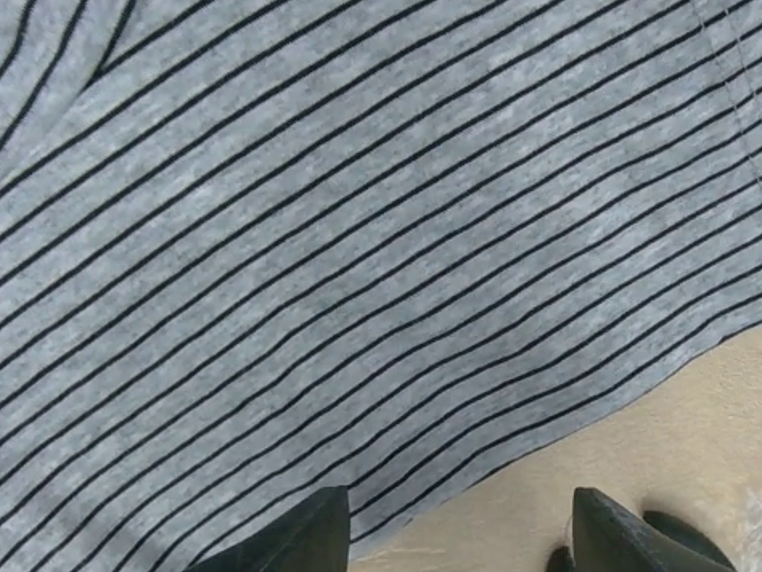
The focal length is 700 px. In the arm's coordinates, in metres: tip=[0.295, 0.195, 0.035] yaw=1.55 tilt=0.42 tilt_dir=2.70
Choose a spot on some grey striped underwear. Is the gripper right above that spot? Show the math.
Grey striped underwear: pixel (270, 214)
Going straight down, the gripper lands at: (440, 437)
Gap right in the picture ≈ -0.035 m
Gap up in the picture ≈ 0.055 m
Picture right, in the arm's axes = (cos(yaw), sin(yaw)) = (cos(1.55), sin(1.55)) = (0.021, 1.000)
Picture up, in the arm's axes = (-sin(yaw), cos(yaw)) = (-1.000, 0.021)
Move = gap right · picture right + gap up · picture up = -0.035 · (0.021, 1.000) + 0.055 · (-1.000, 0.021) = (-0.056, -0.034) m
Goal = tip + move = (0.295, 0.195) + (-0.056, -0.034) = (0.239, 0.161) m
Length of the move = √((-0.056)² + (-0.034)²) = 0.066 m
Lined up (within 0.02 m)? 0.066 ≥ 0.02, so no
